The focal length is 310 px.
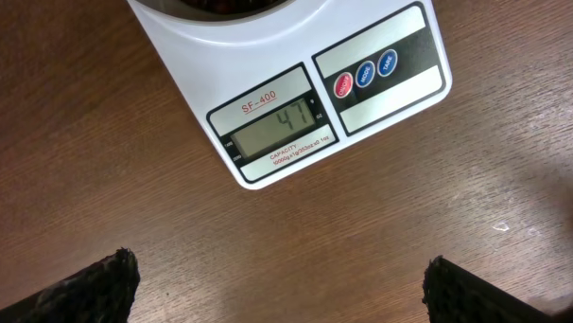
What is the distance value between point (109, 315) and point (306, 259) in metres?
0.173

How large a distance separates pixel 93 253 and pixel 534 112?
34.5 centimetres

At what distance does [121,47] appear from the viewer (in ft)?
0.665

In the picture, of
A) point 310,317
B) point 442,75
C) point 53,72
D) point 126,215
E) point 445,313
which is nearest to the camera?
point 445,313

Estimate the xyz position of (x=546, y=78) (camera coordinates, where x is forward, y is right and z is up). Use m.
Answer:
(0.202, 0.173, 0.055)

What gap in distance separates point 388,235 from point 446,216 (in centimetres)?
4.6

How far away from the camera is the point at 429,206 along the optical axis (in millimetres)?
228

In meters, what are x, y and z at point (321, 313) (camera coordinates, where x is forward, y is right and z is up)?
(0.255, 0.030, -0.127)

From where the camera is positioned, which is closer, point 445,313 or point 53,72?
point 445,313

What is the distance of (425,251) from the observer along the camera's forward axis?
23.8 centimetres

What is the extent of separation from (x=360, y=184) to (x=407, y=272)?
86 millimetres

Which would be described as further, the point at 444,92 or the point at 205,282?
the point at 205,282

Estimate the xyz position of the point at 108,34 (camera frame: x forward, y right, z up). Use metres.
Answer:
(0.201, -0.117, 0.083)

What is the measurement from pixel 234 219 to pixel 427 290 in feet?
0.525

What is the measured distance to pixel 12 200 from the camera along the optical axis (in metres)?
0.233

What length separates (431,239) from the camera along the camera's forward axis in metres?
0.235

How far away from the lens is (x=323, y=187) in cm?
22.6

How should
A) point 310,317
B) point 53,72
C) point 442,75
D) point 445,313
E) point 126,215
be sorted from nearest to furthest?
point 445,313
point 442,75
point 53,72
point 126,215
point 310,317

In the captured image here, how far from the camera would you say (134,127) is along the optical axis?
0.711 feet

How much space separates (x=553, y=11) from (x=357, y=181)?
16.2 centimetres

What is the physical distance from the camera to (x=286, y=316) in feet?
0.842

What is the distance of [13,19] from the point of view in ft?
0.655
